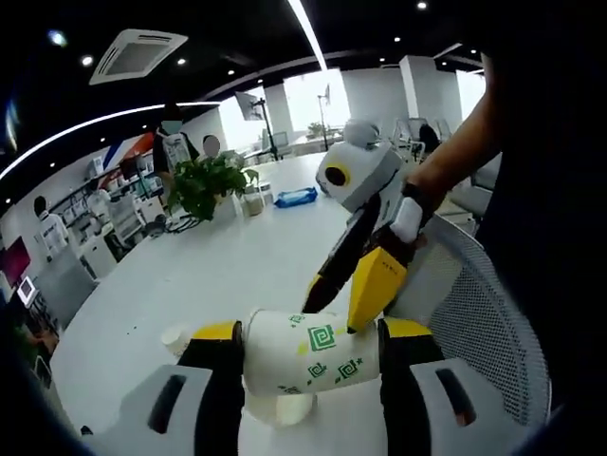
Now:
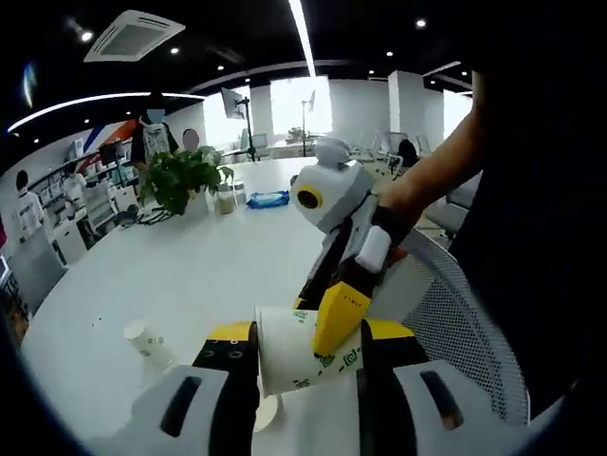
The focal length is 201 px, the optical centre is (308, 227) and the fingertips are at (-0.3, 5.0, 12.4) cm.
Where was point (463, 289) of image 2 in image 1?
[490, 276]
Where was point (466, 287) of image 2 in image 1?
[493, 274]
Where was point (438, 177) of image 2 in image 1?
[461, 156]
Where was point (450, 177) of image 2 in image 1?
[473, 156]
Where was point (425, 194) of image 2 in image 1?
[450, 174]
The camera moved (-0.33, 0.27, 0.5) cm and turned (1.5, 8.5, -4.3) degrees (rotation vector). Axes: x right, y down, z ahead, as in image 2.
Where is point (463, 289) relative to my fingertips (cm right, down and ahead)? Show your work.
In image 1: (490, 276)
Lens distortion: too large to triangulate
Depth by eye ≈ 17.1 cm
Right of the camera ≈ 17.8 cm
Down from the camera ≈ 7.1 cm
From the fingertips = (right, down, depth) - fingertips = (17.8, 7.1, 17.1) - (-0.3, 5.0, 12.4) = (18.1, 2.1, 4.7) cm
Would the fingertips close on that exact spot? no
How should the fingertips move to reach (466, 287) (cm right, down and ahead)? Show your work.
In image 1: (493, 274)
Lens distortion: too large to triangulate
Depth by eye ≈ 16.9 cm
Right of the camera ≈ 18.1 cm
Down from the camera ≈ 6.8 cm
From the fingertips = (right, down, depth) - fingertips = (18.1, 6.8, 16.9) - (-0.3, 5.0, 12.4) = (18.4, 1.8, 4.5) cm
Would the fingertips close on that exact spot? no
